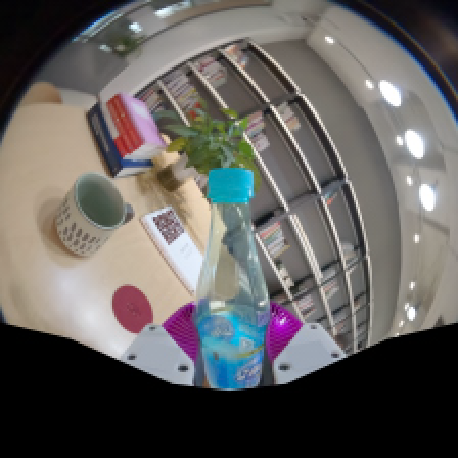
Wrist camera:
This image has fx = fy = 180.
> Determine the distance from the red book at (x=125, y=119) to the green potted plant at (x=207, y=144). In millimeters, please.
243 mm
